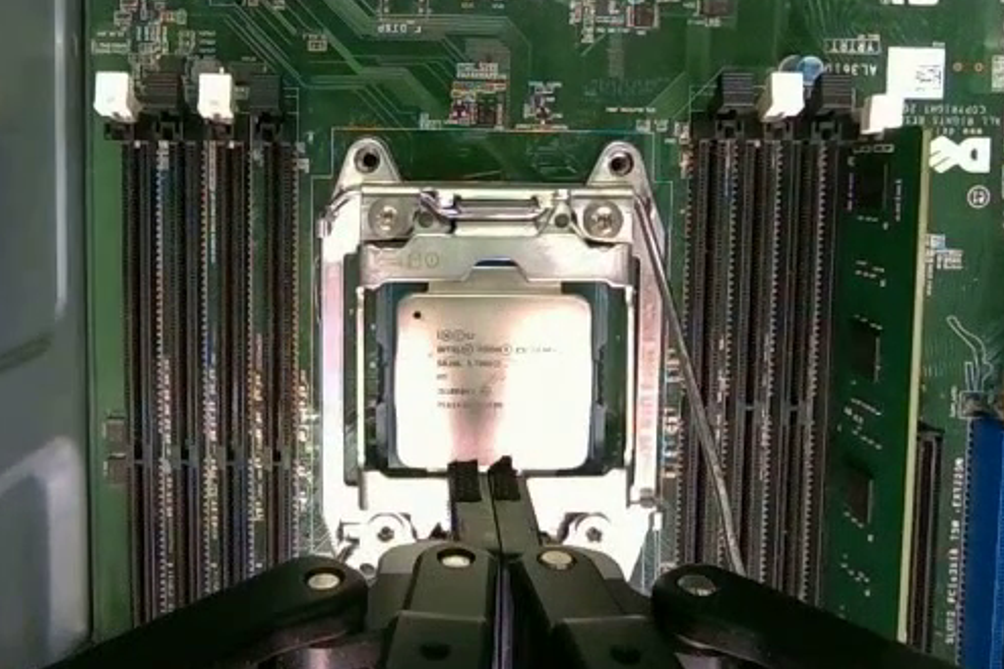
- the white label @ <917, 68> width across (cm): 1.3
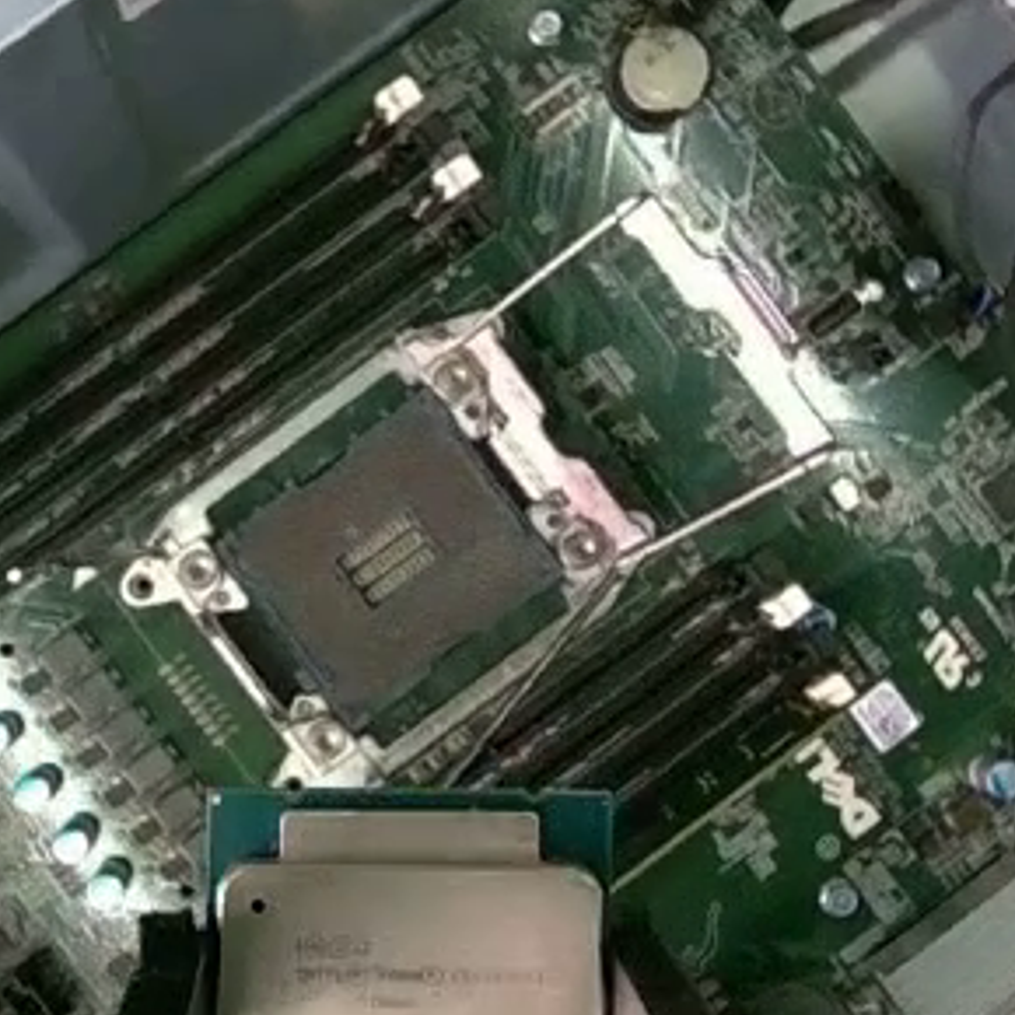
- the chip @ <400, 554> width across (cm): 6.6
